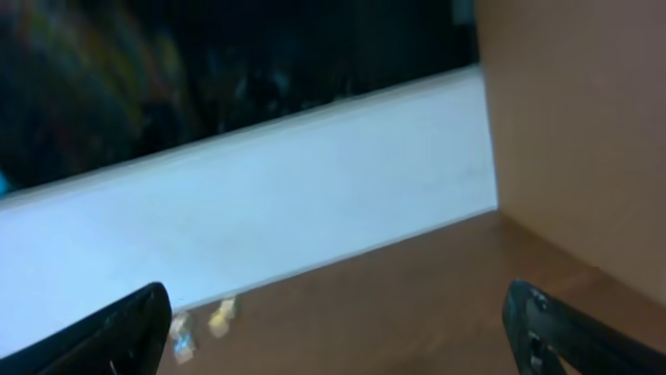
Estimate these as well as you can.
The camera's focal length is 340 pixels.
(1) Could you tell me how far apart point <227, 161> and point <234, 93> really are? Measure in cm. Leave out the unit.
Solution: 15.1
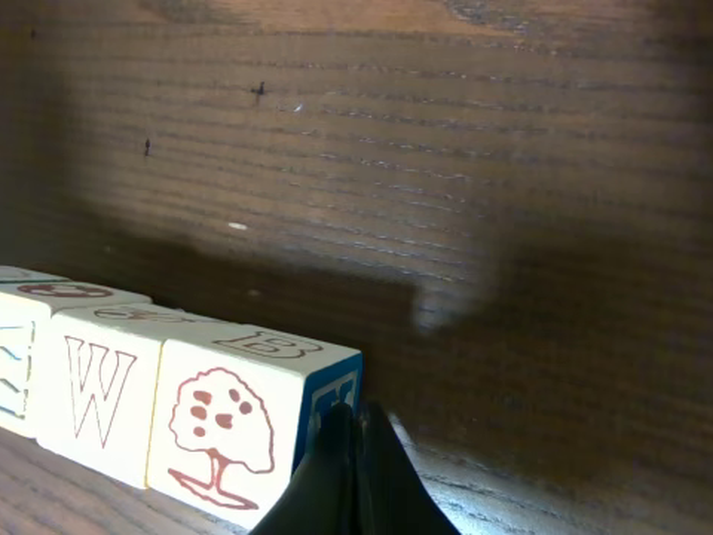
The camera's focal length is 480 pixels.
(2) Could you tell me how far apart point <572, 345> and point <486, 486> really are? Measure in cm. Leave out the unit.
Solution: 3.6
